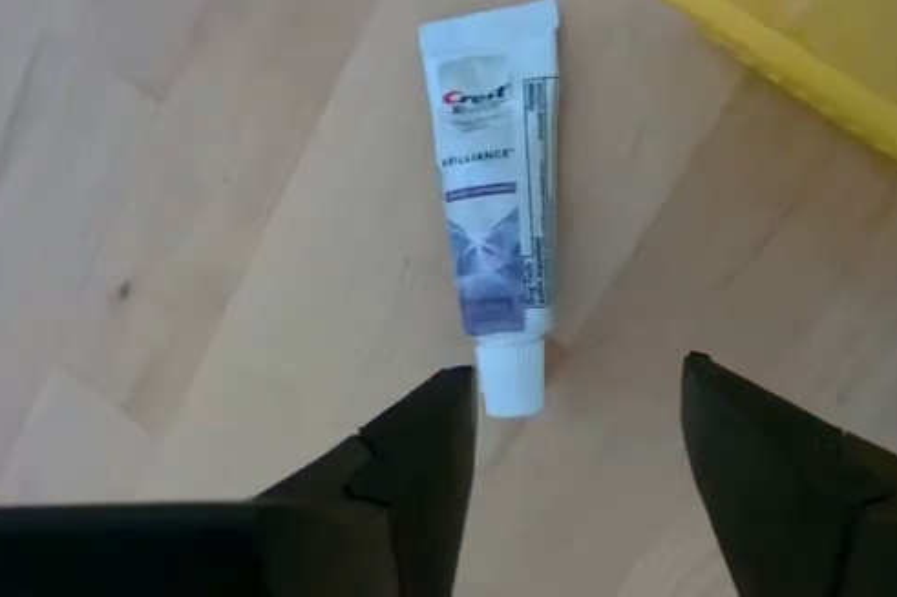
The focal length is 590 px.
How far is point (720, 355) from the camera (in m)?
0.150
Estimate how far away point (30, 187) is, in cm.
18.3
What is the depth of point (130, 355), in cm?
18.3
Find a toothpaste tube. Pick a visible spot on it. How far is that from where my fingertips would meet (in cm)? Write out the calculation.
Where the fingertips would meet: at (574, 378), depth ≈ 11.0 cm
Toothpaste tube: at (492, 196), depth ≈ 13.8 cm
Ahead = object depth − fingertip depth = 13.8 − 11.0 = 2.8 cm
Right of the fingertips ≈ -1.7 cm
Down from the fingertips ≈ -3.7 cm
Total distance = √(ahead² + right² + down²) = √(2.8² + (-1.7)² + (-3.7)²) = 4.9 cm
